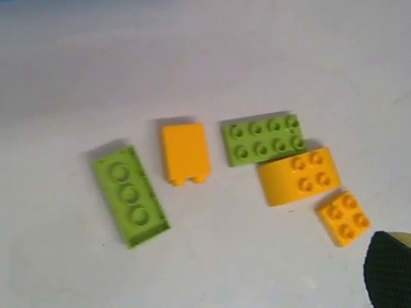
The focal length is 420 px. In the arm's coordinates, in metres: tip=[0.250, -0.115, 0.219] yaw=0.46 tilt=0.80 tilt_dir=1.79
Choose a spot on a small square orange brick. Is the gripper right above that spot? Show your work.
Small square orange brick: pixel (344, 216)
Going straight down, the gripper lands at: (95, 245)
Offset right in the picture ≈ 0.187 m
Offset up in the picture ≈ 0.019 m
Picture right, in the arm's axes = (cos(yaw), sin(yaw)) = (cos(0.46), sin(0.46)) = (0.896, 0.444)
Picture up, in the arm's axes = (-sin(yaw), cos(yaw)) = (-0.444, 0.896)
Move = offset right × picture right + offset up × picture up = 0.187 × (0.896, 0.444) + 0.019 × (-0.444, 0.896) = (0.159, 0.100) m
New position = tip + move = (0.250, -0.115) + (0.159, 0.100) = (0.409, -0.015) m
Distance to move = √(0.159² + 0.100²) = 0.188 m
Lined up (within 0.02 m)? 0.188 ≥ 0.02, so no
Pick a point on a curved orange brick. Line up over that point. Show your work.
Curved orange brick: pixel (299, 177)
Going straight down, the gripper lands at: (95, 245)
Offset right in the picture ≈ 0.147 m
Offset up in the picture ≈ 0.047 m
Picture right, in the arm's axes = (cos(yaw), sin(yaw)) = (cos(0.46), sin(0.46)) = (0.896, 0.444)
Picture up, in the arm's axes = (-sin(yaw), cos(yaw)) = (-0.444, 0.896)
Move = offset right × picture right + offset up × picture up = 0.147 × (0.896, 0.444) + 0.047 × (-0.444, 0.896) = (0.111, 0.107) m
New position = tip + move = (0.250, -0.115) + (0.111, 0.107) = (0.361, -0.008) m
Distance to move = √(0.111² + 0.107²) = 0.154 m
Lined up to begin with (within 0.02 m)? 0.154 ≥ 0.02, so no
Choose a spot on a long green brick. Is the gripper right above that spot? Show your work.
Long green brick: pixel (130, 196)
Going straight down, the gripper lands at: (95, 245)
Offset right in the picture ≈ 0.023 m
Offset up in the picture ≈ 0.032 m
Picture right, in the arm's axes = (cos(yaw), sin(yaw)) = (cos(0.46), sin(0.46)) = (0.896, 0.444)
Picture up, in the arm's axes = (-sin(yaw), cos(yaw)) = (-0.444, 0.896)
Move = offset right × picture right + offset up × picture up = 0.023 × (0.896, 0.444) + 0.032 × (-0.444, 0.896) = (0.006, 0.039) m
New position = tip + move = (0.250, -0.115) + (0.006, 0.039) = (0.256, -0.076) m
Distance to move = √(0.006² + 0.039²) = 0.039 m
Lined up (within 0.02 m)? 0.039 ≥ 0.02, so no
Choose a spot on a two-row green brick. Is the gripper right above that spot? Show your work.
Two-row green brick: pixel (264, 138)
Going straight down, the gripper lands at: (95, 245)
Offset right in the picture ≈ 0.125 m
Offset up in the picture ≈ 0.076 m
Picture right, in the arm's axes = (cos(yaw), sin(yaw)) = (cos(0.46), sin(0.46)) = (0.896, 0.444)
Picture up, in the arm's axes = (-sin(yaw), cos(yaw)) = (-0.444, 0.896)
Move = offset right × picture right + offset up × picture up = 0.125 × (0.896, 0.444) + 0.076 × (-0.444, 0.896) = (0.078, 0.124) m
New position = tip + move = (0.250, -0.115) + (0.078, 0.124) = (0.328, 0.009) m
Distance to move = √(0.078² + 0.124²) = 0.146 m
Lined up (within 0.02 m)? 0.146 ≥ 0.02, so no
